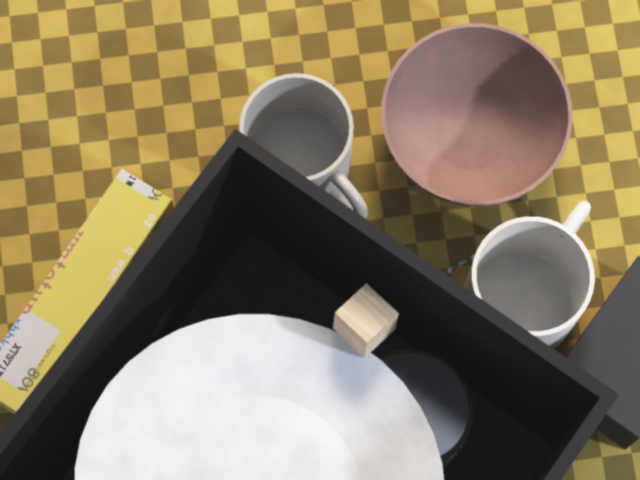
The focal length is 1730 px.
Prompt: What's the z-distance of the mug seen at [306, 131] from the camera?
Response: about 136 cm

Prompt: Could you estimate how far the bowl seen at [476, 114] is from the camera?
Response: about 136 cm

Prompt: Find the real distance, not the image one, between the mug seen at [306, 131] and the box seen at [616, 356].
Response: about 30 cm

Prompt: Estimate the distance between the camera and the box seen at [616, 356].
Response: about 126 cm

Prompt: How far is the spot at pixel [244, 357] away from the bowl seen at [476, 114]?
Response: about 32 cm

Prompt: what's the gap in depth from the spot at pixel [244, 357] to the spot at pixel [460, 129]
Response: about 20 cm

Prompt: Can you tell how far the spot at pixel [463, 95] is from the camera?
Response: about 137 cm

